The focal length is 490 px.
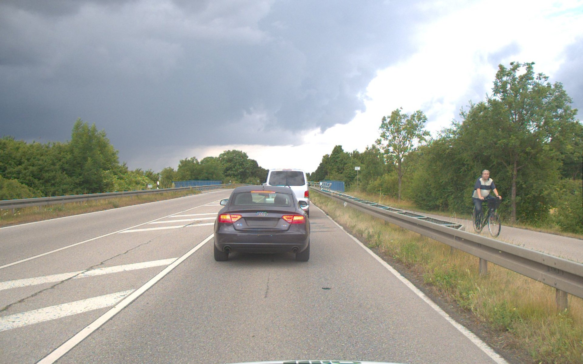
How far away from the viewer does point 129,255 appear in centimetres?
990

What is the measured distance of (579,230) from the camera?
50.7 ft

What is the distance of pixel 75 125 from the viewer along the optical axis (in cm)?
3248

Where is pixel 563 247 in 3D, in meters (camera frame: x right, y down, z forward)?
(6.33, 1.56, 11.61)

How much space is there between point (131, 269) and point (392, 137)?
26.7 metres

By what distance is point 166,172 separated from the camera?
79223mm

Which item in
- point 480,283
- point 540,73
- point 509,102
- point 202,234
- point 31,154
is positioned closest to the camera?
point 480,283

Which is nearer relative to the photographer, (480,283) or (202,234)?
(480,283)

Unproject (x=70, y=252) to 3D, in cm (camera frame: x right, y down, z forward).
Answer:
(-475, 147, 1031)

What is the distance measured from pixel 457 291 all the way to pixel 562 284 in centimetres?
167

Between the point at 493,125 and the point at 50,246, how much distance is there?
15.8 m

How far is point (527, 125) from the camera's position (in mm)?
20889

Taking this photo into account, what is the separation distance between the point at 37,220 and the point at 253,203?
10809 millimetres

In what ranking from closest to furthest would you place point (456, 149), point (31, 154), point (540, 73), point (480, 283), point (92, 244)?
point (480, 283)
point (92, 244)
point (540, 73)
point (456, 149)
point (31, 154)

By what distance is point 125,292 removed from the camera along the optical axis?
262 inches

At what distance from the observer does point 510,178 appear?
19686mm

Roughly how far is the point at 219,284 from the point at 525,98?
47.1ft

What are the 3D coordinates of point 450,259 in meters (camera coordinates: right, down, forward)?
(2.58, 1.28, 8.20)

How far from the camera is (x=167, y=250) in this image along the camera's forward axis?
35.4ft

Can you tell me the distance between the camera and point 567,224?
15.8 metres

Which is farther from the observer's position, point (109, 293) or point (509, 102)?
point (509, 102)

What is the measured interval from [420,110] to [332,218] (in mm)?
16282
